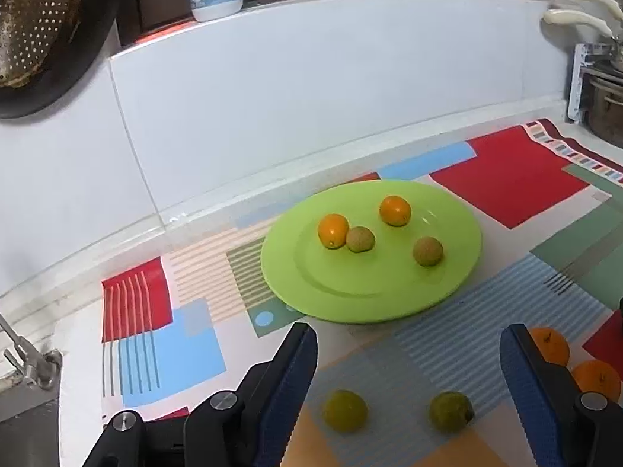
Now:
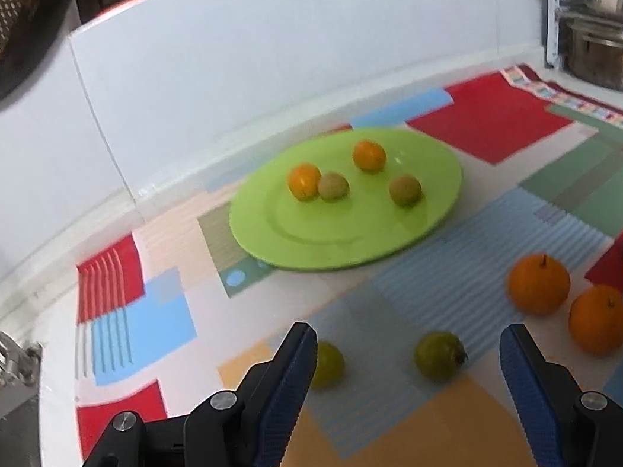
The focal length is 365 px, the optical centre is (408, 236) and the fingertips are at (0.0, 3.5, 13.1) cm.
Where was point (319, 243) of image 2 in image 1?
[344, 294]
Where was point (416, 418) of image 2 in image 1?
[427, 463]
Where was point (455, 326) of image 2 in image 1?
[466, 385]
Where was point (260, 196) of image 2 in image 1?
[290, 240]
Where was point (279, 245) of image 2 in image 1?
[307, 291]
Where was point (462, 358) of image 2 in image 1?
[470, 416]
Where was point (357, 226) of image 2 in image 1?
[381, 282]
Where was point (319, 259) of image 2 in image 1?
[344, 311]
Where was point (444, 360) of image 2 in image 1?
[455, 417]
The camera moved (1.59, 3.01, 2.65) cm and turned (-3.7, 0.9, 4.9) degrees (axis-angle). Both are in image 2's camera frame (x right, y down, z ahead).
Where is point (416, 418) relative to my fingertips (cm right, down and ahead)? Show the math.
In image 1: (427, 463)
Lens distortion: too large to triangulate
Estimated depth ≈ 18.0 cm
Right of the camera ≈ 0.4 cm
Down from the camera ≈ 9.8 cm
From the fingertips = (right, down, depth) - fingertips = (0.4, 9.8, 18.0) - (0.0, 3.5, 13.1) = (0.4, 6.3, 4.9) cm
Would closing now pinch that exact spot? no
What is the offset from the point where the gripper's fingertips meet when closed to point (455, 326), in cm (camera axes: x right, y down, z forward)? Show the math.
In image 1: (466, 385)
Lens distortion: too large to triangulate
Estimated depth ≈ 22.3 cm
Right of the camera ≈ 3.0 cm
Down from the camera ≈ 5.6 cm
From the fingertips = (right, down, depth) - fingertips = (3.0, 5.6, 22.3) - (0.0, 3.5, 13.1) = (3.0, 2.1, 9.2) cm
Would closing now pinch that exact spot? no
